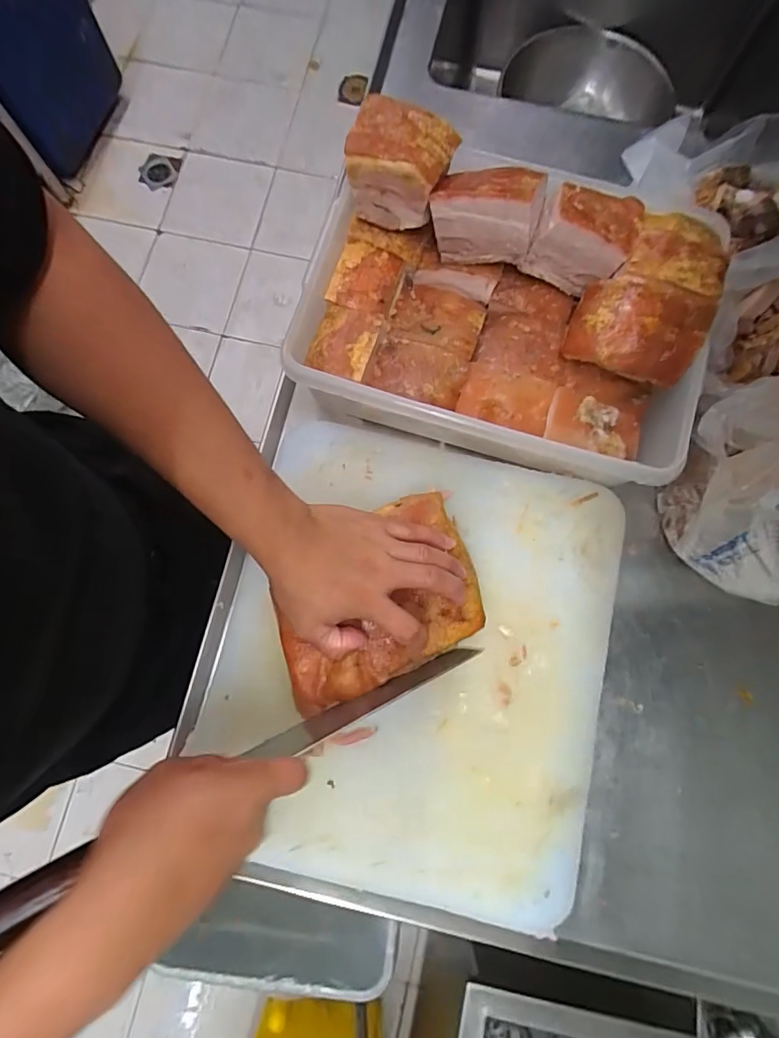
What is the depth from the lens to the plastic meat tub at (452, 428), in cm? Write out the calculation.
Edge pixels: (304, 280), (687, 450)
Actual span across the view ≈ 39.0 cm
Span in pixels = √((687 − 304)² + (450 − 280)²) = 419 px
Focal length ≈ 490 px
Depth = focal length × actual span / span in pixels = 490 × 39.0 / 419 = 45.6 cm
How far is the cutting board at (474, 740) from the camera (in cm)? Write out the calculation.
Edge pixels: (468, 454), (364, 890)
Actual span across the view ≈ 41.0 cm
Span in pixels = √((468 − 364)² + (890 − 454)²) = 448 px
Depth = focal length × actual span / span in pixels = 490 × 41.0 / 448 = 44.8 cm
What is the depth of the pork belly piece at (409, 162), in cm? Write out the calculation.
Edge pixels: (416, 106), (368, 222)
Actual span across the view ≈ 11.6 cm
Span in pixels = √((416 − 368)² + (222 − 106)²) = 126 px
Depth = focal length × actual span / span in pixels = 490 × 11.6 / 126 = 45.1 cm
